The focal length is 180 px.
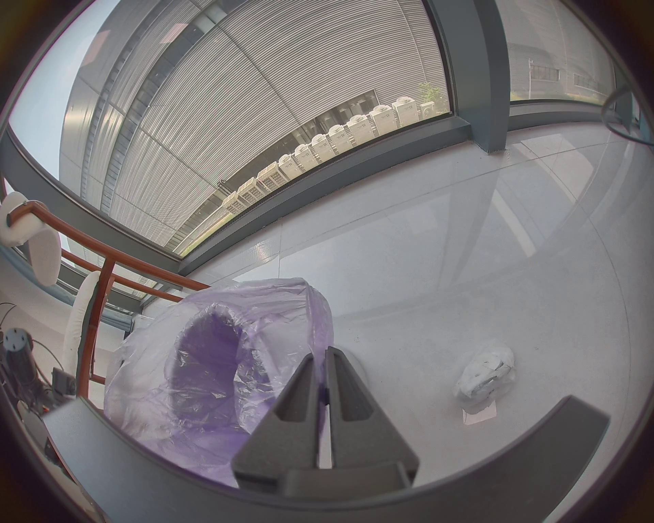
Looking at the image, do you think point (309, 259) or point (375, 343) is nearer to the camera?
point (375, 343)

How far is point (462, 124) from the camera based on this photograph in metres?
0.310

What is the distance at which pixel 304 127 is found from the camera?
1.335ft

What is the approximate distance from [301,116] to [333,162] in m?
0.162

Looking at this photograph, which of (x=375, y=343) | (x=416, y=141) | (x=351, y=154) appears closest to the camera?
(x=375, y=343)

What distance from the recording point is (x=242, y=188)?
1.833ft

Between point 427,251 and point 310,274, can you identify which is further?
point 310,274

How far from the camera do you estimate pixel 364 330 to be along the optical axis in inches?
11.96

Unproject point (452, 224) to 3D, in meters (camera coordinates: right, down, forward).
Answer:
(0.249, -0.073, 0.295)

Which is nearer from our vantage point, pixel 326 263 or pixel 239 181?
pixel 326 263

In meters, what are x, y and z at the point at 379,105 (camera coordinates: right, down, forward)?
(0.142, -0.405, 0.353)

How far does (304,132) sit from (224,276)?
55.9cm

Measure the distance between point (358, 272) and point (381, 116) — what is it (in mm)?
419

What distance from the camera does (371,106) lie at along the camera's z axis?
1.171 ft

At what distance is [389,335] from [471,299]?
0.498ft

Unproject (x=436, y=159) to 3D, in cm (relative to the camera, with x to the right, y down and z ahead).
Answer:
(28.5, -26.3, 36.9)

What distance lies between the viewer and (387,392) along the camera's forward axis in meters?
0.240

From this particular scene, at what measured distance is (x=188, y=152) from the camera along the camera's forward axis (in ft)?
1.331

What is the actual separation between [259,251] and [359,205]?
0.345 meters

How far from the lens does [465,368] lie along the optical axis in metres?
0.200

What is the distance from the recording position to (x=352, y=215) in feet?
1.407

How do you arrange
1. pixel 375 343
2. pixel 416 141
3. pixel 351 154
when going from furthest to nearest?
pixel 351 154 > pixel 416 141 > pixel 375 343

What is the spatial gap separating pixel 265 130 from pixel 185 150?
26.6 cm
